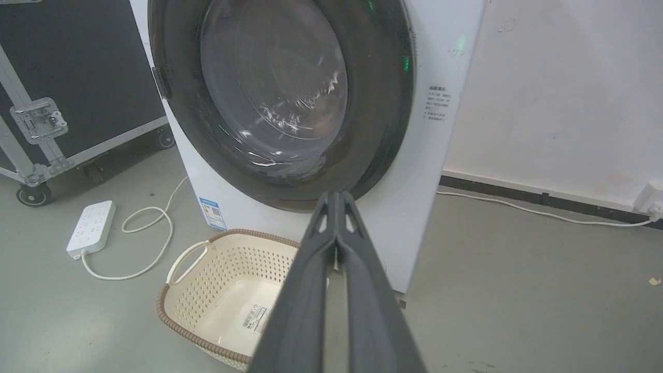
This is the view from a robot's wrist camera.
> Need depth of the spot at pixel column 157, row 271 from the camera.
Its depth is about 68.6 cm.
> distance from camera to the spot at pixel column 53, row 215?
I'd estimate 88.9 cm.
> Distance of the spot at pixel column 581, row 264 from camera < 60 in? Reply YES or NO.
YES
